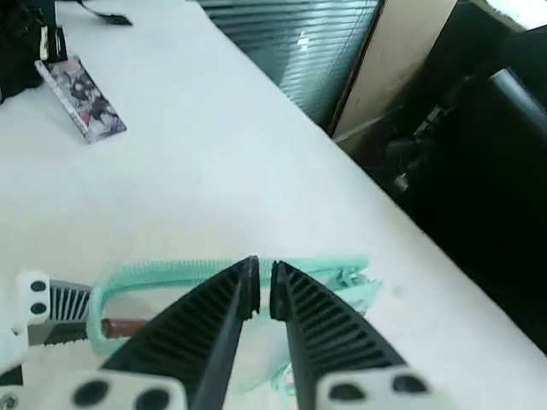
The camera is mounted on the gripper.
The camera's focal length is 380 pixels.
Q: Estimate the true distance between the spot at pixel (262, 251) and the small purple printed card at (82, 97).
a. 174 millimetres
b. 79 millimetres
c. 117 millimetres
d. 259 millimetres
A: d
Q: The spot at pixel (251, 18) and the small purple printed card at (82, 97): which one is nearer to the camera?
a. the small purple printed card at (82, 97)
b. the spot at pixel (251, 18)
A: a
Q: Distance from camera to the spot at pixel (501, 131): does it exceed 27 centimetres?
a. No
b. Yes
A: b
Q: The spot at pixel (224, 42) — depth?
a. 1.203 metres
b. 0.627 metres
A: b
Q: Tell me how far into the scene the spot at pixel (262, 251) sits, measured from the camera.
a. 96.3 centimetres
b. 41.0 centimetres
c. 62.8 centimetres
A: b
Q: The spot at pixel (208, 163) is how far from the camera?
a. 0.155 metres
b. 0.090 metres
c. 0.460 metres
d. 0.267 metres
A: c
